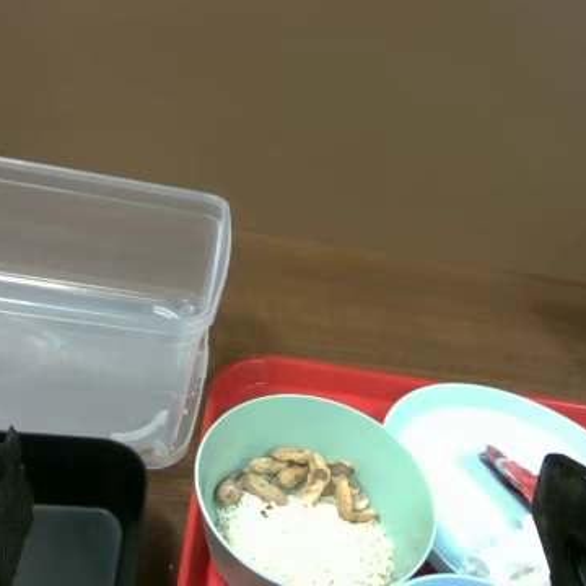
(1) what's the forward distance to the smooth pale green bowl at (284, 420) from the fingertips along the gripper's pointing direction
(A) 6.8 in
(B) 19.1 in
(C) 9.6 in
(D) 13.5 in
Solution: A
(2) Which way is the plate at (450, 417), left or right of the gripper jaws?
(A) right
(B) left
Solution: A
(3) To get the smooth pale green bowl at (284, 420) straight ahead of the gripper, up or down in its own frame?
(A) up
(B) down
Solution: B
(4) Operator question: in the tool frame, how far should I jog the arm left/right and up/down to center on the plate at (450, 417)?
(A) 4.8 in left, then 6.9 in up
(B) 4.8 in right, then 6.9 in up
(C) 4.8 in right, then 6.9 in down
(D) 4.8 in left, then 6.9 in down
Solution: C
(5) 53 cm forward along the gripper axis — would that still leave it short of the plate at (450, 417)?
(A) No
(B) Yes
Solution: A
